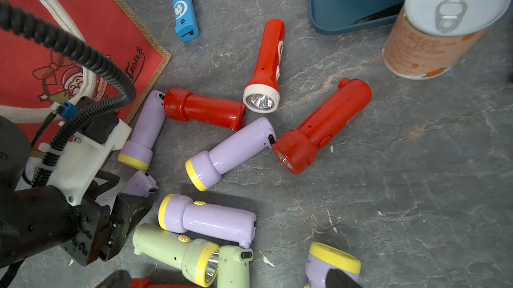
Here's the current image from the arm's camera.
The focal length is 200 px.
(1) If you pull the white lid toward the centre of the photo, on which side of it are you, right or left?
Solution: left
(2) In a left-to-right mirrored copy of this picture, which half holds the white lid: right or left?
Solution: left
